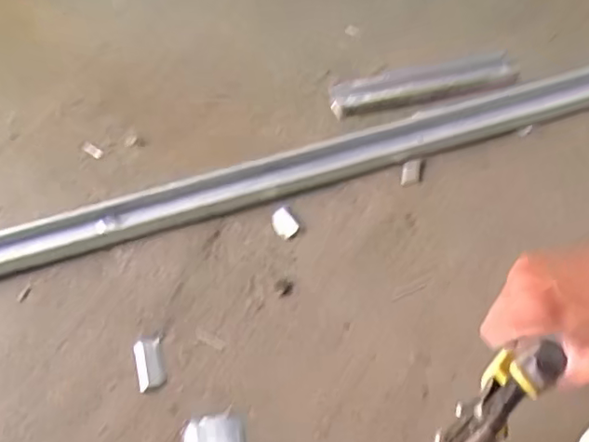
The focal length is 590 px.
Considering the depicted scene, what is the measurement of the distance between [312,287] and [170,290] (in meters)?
0.15

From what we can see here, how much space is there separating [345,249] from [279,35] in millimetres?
911

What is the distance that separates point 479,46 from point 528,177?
60.2 centimetres

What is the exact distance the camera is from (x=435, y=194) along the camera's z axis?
66.4 cm

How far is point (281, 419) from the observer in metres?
0.51

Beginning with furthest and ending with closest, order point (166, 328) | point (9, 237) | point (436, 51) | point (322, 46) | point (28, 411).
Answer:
1. point (322, 46)
2. point (436, 51)
3. point (9, 237)
4. point (166, 328)
5. point (28, 411)

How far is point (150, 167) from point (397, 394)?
1.400ft

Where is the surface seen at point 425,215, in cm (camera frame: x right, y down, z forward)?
(14.4, -0.6, 65.2)

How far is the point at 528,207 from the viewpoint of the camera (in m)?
0.66

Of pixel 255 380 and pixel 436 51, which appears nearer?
pixel 255 380

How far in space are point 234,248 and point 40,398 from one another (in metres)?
0.24

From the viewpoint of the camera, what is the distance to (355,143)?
0.70 metres

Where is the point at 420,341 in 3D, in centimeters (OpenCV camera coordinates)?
(11.7, 11.3, 55.1)

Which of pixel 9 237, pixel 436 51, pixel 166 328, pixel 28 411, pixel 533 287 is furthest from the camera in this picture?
pixel 436 51

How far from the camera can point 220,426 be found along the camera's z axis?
51.0 cm

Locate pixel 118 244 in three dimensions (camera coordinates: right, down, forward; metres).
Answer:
(-0.193, 0.026, 0.645)

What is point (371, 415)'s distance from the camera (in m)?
0.51

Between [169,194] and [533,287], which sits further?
[169,194]

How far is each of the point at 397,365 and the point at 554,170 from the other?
0.31m

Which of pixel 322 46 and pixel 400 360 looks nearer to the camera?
pixel 400 360

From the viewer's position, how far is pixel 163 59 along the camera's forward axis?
40.10 inches

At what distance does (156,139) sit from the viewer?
0.82m

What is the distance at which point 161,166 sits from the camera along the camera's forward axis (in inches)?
30.50
